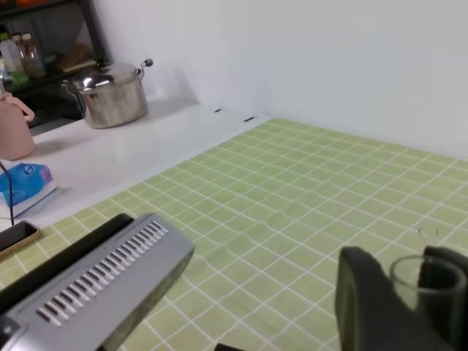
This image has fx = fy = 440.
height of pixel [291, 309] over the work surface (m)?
0.000 m.

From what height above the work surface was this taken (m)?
0.371 m.

